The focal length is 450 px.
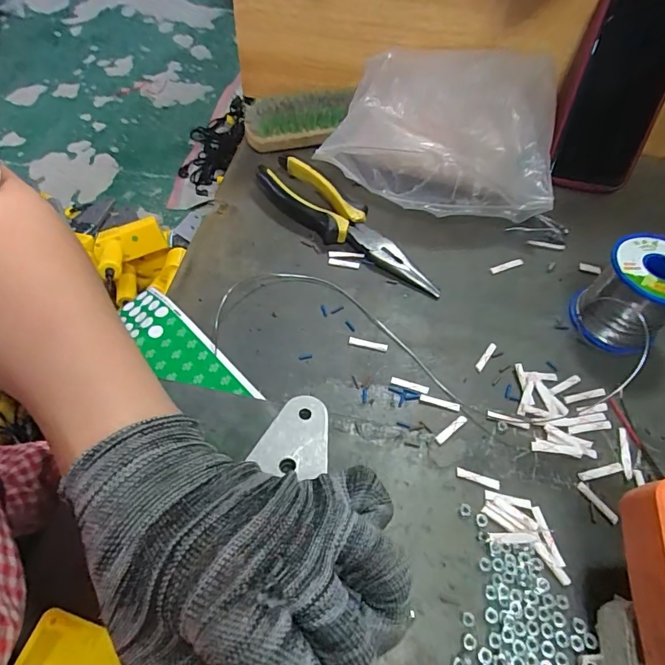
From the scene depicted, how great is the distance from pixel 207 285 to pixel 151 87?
80.53 inches

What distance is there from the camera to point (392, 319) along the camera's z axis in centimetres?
35.3

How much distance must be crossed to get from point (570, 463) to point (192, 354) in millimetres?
265

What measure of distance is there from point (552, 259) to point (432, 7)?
0.892ft

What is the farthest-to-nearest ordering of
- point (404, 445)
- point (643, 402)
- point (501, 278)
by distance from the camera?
point (501, 278), point (643, 402), point (404, 445)

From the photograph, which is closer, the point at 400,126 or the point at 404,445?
the point at 404,445

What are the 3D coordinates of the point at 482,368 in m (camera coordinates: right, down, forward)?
(0.111, 0.027, 0.333)

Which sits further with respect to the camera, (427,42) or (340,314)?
(427,42)

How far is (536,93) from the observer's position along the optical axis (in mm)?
417

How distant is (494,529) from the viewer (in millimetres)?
265

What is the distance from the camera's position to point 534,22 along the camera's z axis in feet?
1.376

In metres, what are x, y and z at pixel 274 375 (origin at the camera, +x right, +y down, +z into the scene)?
(-0.041, 0.031, 0.317)

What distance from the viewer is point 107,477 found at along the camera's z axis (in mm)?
179

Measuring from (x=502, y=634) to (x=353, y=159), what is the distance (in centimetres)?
35.1

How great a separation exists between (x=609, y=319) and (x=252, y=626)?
329 mm

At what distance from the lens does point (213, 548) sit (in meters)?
0.145

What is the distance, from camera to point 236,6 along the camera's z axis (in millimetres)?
446

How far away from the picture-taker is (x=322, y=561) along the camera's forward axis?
16.1cm

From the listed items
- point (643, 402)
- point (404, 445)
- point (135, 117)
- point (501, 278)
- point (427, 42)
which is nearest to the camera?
point (404, 445)

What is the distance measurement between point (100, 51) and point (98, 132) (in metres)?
0.744

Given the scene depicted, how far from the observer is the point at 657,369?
0.342 meters

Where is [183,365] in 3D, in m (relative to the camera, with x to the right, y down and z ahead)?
(-0.103, 0.023, 0.312)

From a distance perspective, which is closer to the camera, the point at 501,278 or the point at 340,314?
the point at 340,314
